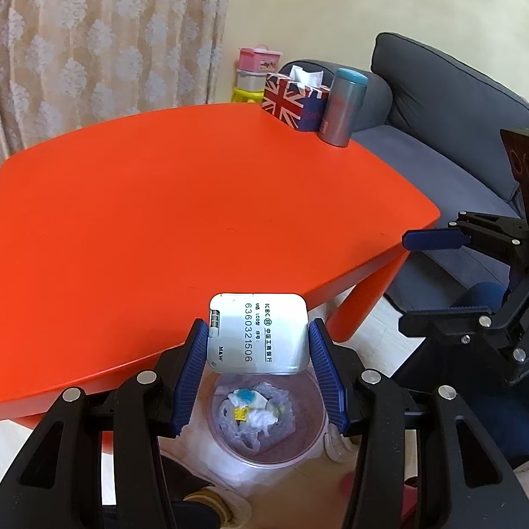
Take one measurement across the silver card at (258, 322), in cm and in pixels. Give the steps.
True size ≈ 3.8 cm
Endpoints: (258, 293), (258, 373)
Apparent size = 373 - 293 = 80 px
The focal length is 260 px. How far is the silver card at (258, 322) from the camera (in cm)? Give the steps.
Depth = focal length * true size / apparent size = 260 * 3.8 / 80 = 12.3 cm
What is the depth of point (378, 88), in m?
0.752
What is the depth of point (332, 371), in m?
0.080
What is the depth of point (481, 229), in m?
0.149
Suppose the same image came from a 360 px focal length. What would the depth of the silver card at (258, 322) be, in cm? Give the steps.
Depth = focal length * true size / apparent size = 360 * 3.8 / 80 = 17.1 cm
